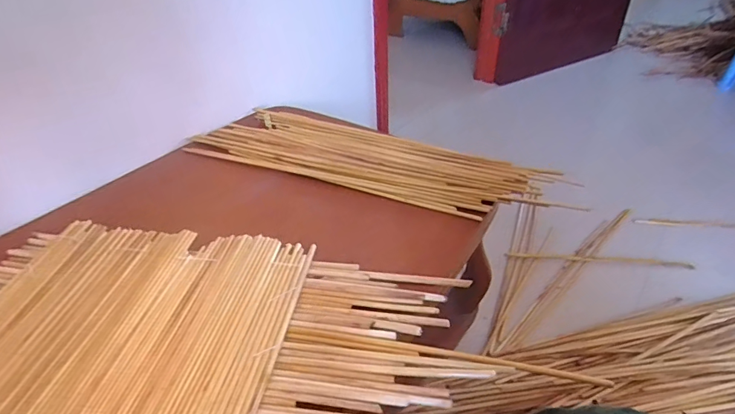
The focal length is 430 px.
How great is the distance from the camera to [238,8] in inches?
40.55

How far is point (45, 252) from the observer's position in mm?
584

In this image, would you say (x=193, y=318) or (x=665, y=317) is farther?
(x=665, y=317)

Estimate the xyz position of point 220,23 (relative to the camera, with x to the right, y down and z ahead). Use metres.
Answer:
(-0.346, -0.431, 1.021)

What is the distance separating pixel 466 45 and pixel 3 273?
248.5 centimetres

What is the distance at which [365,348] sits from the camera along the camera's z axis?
0.454 metres

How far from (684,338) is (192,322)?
92.4 cm

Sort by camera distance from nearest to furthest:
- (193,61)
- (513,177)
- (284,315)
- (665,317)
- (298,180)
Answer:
(284,315) < (513,177) < (298,180) < (665,317) < (193,61)

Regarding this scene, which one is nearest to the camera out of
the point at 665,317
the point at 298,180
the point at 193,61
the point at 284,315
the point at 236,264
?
the point at 284,315

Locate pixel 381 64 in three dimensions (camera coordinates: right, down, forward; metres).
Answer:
(0.039, -0.408, 1.239)

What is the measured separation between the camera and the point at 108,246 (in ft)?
1.916

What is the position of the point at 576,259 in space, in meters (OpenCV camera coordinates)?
(0.518, 0.129, 1.070)

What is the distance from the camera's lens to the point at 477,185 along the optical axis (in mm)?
662

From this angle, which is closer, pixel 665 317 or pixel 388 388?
pixel 388 388

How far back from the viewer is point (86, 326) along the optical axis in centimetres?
48.6

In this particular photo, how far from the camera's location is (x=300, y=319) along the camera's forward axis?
48.7 cm

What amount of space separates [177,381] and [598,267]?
39.01 inches

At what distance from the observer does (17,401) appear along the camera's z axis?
0.423 m

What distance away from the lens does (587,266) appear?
1.070m

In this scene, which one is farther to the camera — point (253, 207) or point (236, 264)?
point (253, 207)

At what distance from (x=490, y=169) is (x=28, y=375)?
638 mm

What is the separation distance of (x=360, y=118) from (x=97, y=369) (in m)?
0.969

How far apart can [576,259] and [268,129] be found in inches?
31.39
